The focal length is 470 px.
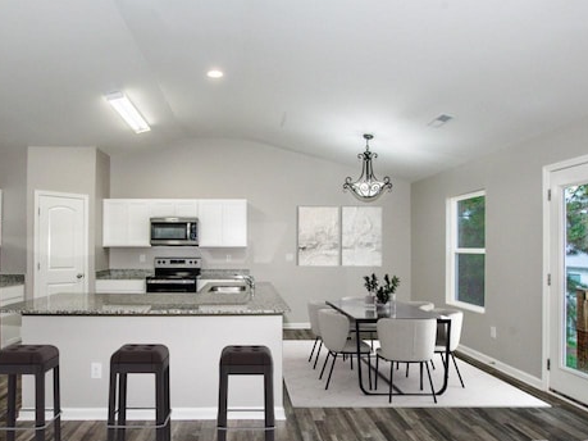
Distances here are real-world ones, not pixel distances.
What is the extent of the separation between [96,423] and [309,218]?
4592 mm

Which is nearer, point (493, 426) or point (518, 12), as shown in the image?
point (518, 12)

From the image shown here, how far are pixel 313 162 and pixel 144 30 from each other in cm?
417

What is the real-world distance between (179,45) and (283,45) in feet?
2.74

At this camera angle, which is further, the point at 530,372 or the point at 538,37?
the point at 530,372

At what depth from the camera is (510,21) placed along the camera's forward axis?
2.72 metres

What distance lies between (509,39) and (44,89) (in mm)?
3657

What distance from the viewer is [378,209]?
7.42 meters

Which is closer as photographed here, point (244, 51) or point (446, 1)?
point (446, 1)

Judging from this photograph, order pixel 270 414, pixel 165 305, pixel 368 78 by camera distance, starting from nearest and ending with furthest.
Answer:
pixel 270 414, pixel 165 305, pixel 368 78

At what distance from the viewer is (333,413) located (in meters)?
3.58

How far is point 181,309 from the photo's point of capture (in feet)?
10.2

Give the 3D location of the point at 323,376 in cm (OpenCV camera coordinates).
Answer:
(28, 153, 456)

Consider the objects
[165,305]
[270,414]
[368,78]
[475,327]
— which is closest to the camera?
[270,414]

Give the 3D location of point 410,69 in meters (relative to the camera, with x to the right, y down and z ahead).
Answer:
(0.84, -1.09, 3.54)

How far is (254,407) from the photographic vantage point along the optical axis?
3.38 meters

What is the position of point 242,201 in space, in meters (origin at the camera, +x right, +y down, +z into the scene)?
(-0.73, -0.26, 6.55)

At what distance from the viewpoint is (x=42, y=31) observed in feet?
10.1

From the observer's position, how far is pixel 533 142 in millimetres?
4549

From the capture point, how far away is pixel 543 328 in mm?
4316

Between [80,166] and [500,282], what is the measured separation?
5.20 meters

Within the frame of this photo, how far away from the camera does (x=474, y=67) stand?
3350 mm

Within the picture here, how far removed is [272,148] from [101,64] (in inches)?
144
